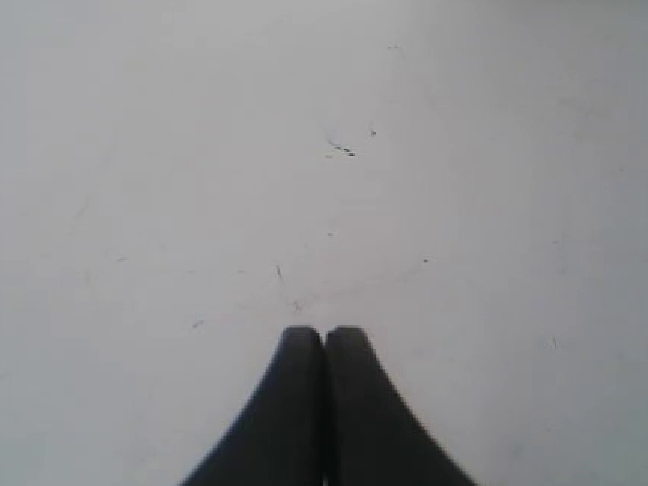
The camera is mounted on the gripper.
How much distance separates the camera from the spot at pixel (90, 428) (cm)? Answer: 25 centimetres.
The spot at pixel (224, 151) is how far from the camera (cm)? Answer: 33 centimetres.
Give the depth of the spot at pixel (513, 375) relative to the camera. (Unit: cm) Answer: 25 centimetres.
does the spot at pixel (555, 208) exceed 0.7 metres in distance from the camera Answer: No.
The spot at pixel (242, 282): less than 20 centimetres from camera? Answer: No.
